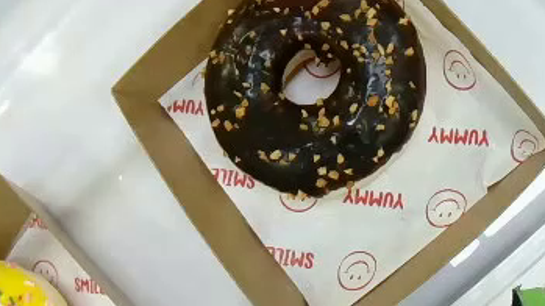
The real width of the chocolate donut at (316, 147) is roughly 3.5 inches.
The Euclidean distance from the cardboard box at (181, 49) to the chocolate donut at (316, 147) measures 3.2 inches.
